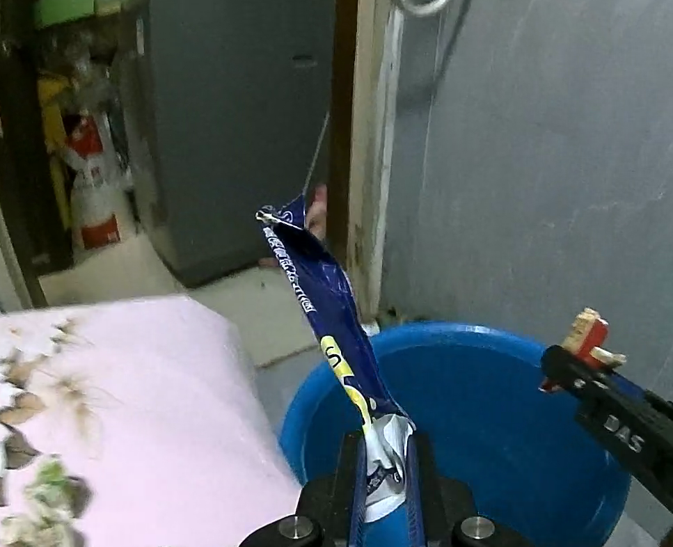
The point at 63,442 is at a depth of 18.2 centimeters.
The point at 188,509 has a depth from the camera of 16.6 centimeters.
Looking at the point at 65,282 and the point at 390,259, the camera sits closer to the point at 390,259.
